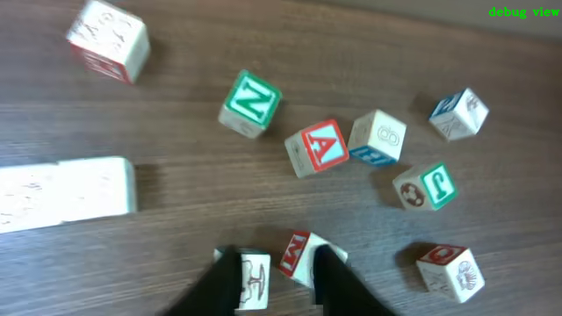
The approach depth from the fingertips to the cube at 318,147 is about 0.10 m.
